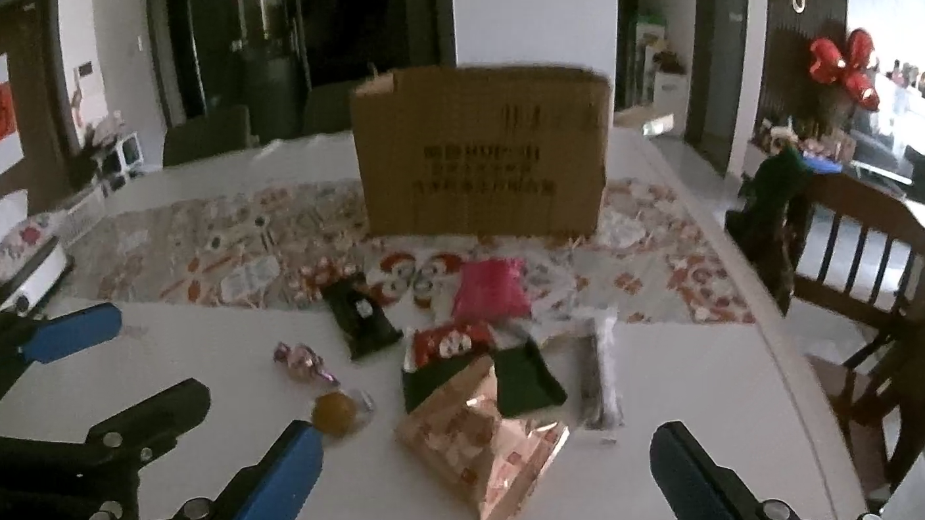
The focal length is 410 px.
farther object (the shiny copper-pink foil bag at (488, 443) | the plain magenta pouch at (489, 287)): plain magenta pouch
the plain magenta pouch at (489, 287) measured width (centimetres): 5.0
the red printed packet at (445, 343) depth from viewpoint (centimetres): 25.4
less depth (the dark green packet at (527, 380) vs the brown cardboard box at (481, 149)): dark green packet
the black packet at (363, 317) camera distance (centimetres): 29.0
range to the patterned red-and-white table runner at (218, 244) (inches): 16.7
